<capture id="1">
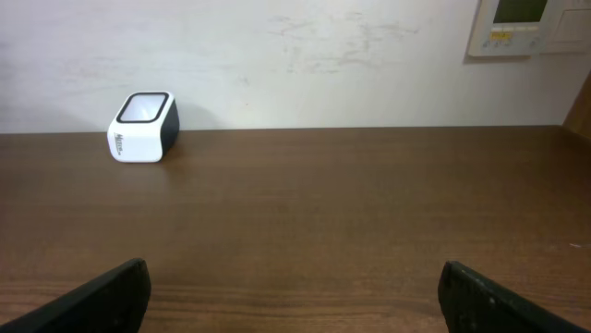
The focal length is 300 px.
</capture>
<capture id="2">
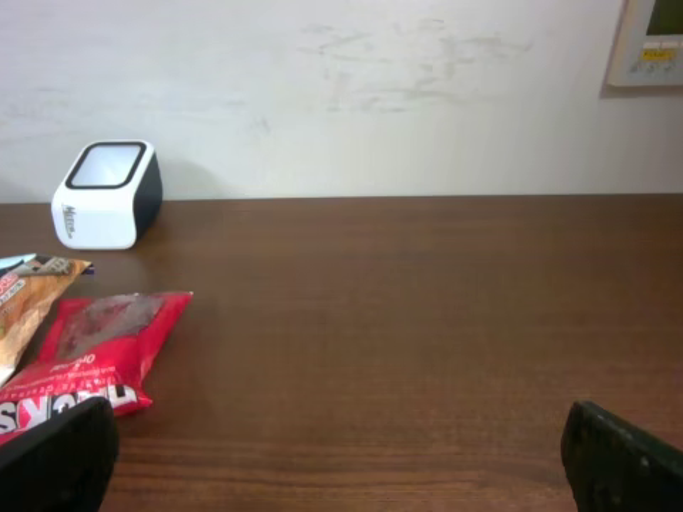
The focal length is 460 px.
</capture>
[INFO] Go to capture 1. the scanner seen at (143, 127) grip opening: 11.6 centimeters
